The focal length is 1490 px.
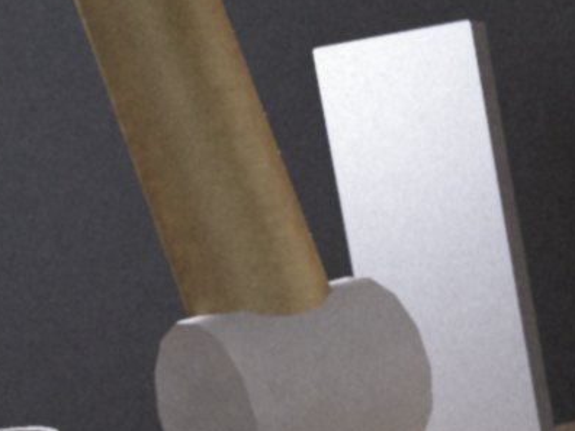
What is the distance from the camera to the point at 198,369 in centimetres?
64.6

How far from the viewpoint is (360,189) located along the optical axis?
298.8 centimetres

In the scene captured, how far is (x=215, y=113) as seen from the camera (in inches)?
26.41

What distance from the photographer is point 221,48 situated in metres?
0.69

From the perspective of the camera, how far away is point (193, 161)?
666 mm

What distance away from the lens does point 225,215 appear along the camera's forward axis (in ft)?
2.16

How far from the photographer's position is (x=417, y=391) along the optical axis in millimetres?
661

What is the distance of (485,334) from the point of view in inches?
116.47
